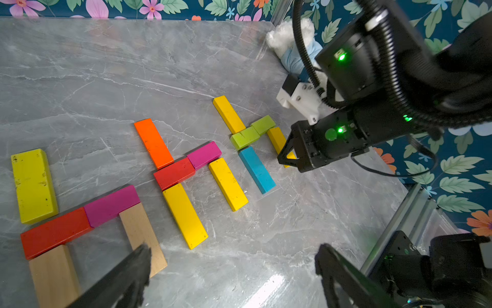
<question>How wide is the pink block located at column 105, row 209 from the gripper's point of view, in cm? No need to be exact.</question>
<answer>3</answer>
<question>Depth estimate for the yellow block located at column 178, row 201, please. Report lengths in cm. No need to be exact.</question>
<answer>26</answer>
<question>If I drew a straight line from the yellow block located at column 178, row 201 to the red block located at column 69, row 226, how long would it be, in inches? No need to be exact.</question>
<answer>5</answer>
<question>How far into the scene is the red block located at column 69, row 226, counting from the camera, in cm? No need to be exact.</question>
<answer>21</answer>
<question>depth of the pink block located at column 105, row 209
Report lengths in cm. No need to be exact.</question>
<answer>23</answer>
